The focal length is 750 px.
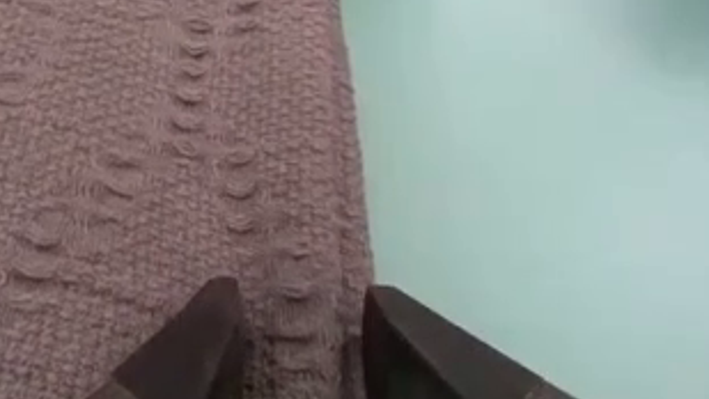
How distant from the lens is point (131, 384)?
72mm

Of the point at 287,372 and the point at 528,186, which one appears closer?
the point at 287,372

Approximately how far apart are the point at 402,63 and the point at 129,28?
5.4 centimetres

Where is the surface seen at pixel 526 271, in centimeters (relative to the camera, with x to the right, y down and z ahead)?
(2.9, 1.2, 13.5)

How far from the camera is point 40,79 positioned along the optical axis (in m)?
0.12

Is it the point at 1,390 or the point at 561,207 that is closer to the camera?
the point at 1,390

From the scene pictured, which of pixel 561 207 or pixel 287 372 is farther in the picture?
pixel 561 207

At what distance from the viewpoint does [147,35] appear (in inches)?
5.29

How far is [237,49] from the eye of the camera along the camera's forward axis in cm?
13.7

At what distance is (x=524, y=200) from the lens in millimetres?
142

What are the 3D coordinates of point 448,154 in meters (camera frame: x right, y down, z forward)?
(0.017, -0.008, 0.143)

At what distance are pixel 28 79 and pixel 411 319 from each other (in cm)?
7.8

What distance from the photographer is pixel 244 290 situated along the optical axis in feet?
0.36

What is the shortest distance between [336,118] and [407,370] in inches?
2.28

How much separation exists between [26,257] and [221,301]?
32 millimetres

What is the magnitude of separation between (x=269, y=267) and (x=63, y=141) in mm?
41

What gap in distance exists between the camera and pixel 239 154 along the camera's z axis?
124mm

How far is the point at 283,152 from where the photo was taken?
12.6 cm

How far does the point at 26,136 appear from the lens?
0.381ft

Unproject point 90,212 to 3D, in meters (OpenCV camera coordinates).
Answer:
(-0.041, 0.002, 0.111)
